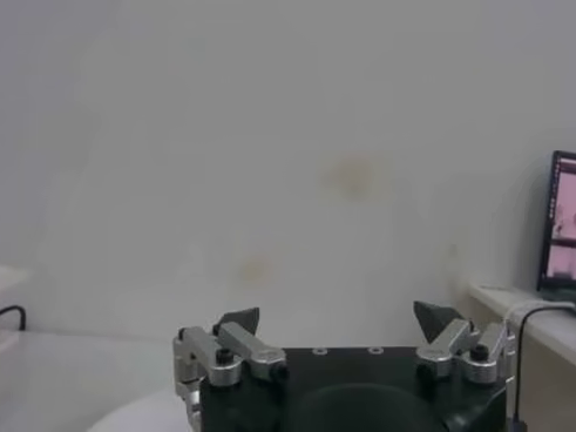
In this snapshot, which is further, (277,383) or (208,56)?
(208,56)

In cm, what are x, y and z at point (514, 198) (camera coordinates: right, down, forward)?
(40.9, -3.1, 66.4)

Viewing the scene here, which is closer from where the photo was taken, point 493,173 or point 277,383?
point 277,383

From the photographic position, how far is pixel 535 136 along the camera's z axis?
2.137ft

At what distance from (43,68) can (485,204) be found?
765 mm

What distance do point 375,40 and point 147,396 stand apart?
62.6 centimetres

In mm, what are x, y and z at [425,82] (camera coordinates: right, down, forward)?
(231, -224, 635)

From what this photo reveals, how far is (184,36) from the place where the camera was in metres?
0.625

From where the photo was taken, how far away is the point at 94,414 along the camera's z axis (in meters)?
0.468

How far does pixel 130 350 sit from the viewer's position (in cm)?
62.5

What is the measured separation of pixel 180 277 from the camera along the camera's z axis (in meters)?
0.663

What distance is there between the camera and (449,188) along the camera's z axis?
658 mm

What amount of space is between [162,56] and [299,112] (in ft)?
0.756

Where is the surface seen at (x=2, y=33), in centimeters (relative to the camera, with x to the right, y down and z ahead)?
(-44.0, -28.2, 63.9)

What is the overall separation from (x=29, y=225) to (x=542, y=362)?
783mm

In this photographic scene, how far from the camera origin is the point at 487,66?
63.5 centimetres

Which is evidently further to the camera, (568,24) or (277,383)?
(568,24)

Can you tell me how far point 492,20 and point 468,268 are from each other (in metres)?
0.428

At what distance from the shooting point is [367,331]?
68.7 cm

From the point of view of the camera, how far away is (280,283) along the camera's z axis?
0.669 meters

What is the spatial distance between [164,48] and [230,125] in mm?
153
